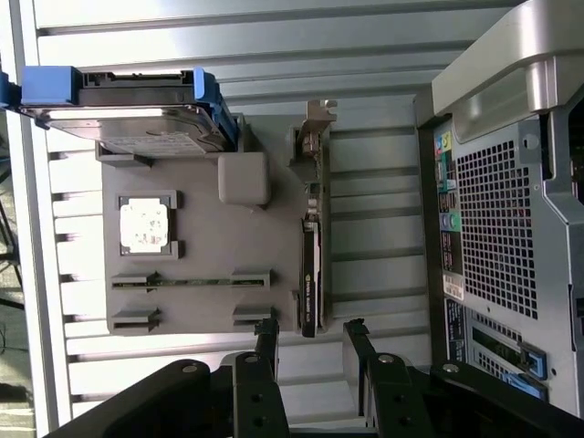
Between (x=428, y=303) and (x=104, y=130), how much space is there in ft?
0.999

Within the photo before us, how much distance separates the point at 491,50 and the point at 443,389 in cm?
20.4

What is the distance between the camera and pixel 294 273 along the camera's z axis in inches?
13.68

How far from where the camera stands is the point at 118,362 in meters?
0.355

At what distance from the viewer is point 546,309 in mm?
204

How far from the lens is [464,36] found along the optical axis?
35.0 cm

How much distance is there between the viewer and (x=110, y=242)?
34.0 cm

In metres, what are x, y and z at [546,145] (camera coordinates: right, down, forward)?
(0.144, -0.044, 0.201)

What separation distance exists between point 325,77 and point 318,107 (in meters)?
0.144

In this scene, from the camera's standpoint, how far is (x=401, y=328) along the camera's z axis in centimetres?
35.4

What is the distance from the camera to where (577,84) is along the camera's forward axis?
187mm

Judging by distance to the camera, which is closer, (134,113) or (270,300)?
(134,113)

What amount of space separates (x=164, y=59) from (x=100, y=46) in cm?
6.4

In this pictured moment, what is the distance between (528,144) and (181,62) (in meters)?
0.305

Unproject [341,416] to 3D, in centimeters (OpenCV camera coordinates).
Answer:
(5.0, 19.2, 35.5)

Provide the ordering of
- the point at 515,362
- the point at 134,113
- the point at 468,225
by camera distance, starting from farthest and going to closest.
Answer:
the point at 468,225 → the point at 515,362 → the point at 134,113

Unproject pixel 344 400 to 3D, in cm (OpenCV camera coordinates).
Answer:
(5.3, 17.5, 35.5)

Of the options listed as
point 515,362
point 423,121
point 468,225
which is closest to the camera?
point 515,362

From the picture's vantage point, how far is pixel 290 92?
35.0 cm

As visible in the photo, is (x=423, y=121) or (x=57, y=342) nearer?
(x=423, y=121)

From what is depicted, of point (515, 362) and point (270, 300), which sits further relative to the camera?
point (270, 300)

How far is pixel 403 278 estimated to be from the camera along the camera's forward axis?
35.3cm

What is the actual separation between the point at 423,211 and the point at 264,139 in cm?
16.6
